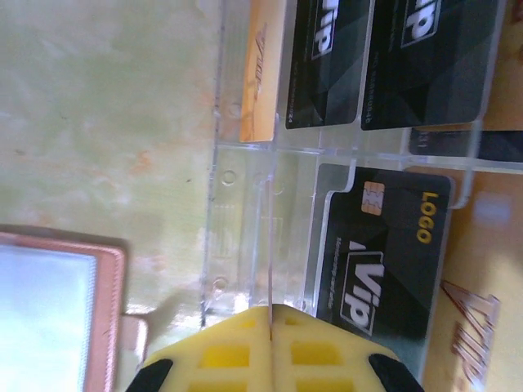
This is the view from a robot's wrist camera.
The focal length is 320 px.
Q: What is the Euclidean distance from the gripper fingertips to the open holder at (98, 310)? Reply in plain English.
A: Straight-line range from the fingertips to the open holder at (98, 310): 13.8 cm.
